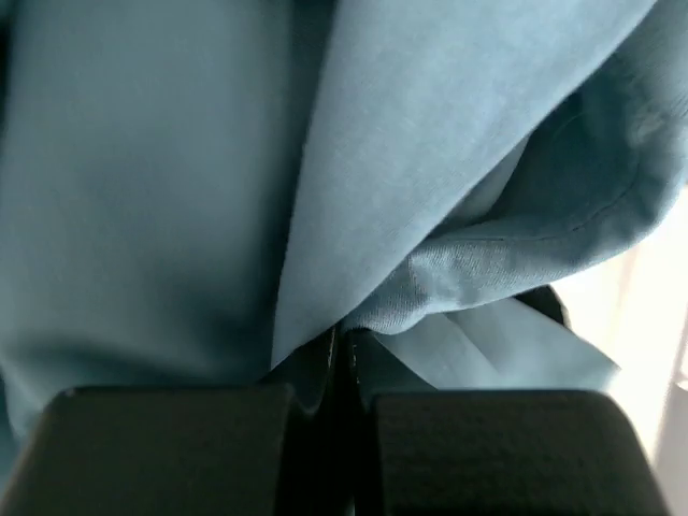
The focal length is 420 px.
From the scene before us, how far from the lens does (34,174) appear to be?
10.4 cm

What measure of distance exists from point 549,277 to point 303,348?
0.087m

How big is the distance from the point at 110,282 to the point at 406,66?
99 mm

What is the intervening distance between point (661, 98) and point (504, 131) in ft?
0.162

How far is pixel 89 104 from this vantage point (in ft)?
0.341

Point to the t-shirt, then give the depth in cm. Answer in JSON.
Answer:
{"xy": [430, 161], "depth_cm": 10.8}

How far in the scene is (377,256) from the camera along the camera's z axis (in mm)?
109

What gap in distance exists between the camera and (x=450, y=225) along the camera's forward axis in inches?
5.69

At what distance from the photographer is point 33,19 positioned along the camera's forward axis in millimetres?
93

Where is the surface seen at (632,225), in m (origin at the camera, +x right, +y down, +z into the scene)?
(0.093, -0.011, 0.132)

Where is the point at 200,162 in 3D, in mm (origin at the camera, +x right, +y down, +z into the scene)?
(-40, -27, 115)

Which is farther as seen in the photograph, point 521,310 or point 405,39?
point 521,310

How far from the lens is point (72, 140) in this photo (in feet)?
0.344

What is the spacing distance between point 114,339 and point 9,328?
2.6 centimetres

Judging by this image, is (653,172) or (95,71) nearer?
(95,71)

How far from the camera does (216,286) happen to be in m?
0.125

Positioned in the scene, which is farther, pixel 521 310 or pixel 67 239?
pixel 521 310

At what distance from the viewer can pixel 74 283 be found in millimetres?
113
